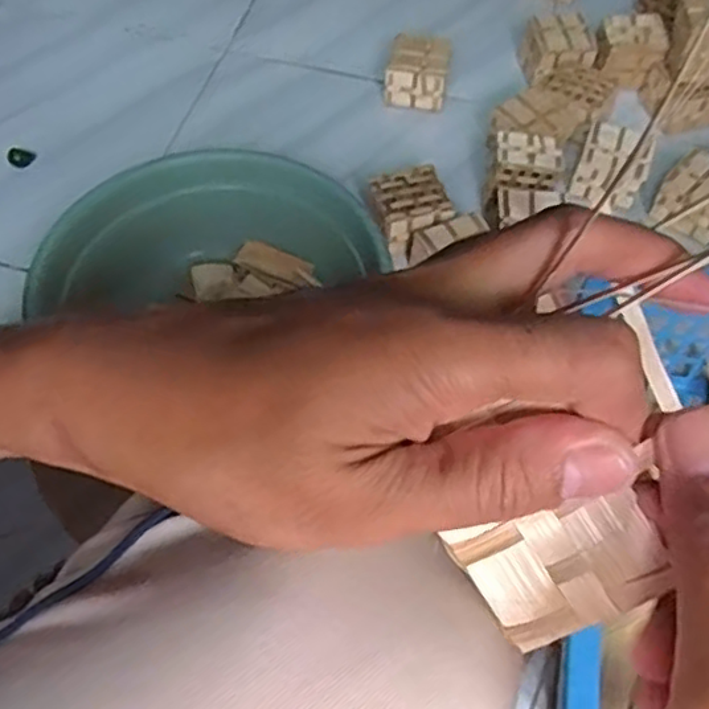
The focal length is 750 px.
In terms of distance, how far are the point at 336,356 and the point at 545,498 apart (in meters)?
0.059

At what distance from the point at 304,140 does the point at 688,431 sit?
2.519 feet

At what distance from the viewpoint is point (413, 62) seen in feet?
2.803

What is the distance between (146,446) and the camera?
179mm

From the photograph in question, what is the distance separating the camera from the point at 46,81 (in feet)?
2.930

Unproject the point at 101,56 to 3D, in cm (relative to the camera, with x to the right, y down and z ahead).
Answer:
(-31.0, -36.5, 91.4)

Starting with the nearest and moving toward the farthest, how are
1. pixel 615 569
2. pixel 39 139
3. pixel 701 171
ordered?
pixel 615 569 → pixel 701 171 → pixel 39 139

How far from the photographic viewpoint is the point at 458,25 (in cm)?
94.9

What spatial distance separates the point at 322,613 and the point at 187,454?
4.9cm

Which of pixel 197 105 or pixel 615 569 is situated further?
pixel 197 105

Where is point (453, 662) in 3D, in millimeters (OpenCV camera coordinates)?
(24, 76, 184)

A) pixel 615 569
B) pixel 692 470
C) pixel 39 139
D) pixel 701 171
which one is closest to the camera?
pixel 692 470

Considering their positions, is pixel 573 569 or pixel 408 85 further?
pixel 408 85

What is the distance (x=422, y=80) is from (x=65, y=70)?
1.410 feet

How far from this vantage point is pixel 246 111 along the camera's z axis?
2.885ft

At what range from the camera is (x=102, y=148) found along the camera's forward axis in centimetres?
85.7

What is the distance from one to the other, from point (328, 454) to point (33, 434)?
75 mm

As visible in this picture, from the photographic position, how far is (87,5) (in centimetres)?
97.1

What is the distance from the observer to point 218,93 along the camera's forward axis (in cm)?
88.9

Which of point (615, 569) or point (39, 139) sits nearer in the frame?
point (615, 569)

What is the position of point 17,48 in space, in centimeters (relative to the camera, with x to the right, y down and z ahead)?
(-42.2, -38.4, 93.6)

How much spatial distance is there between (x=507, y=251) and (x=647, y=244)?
3.7cm

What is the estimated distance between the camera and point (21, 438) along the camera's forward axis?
0.188m
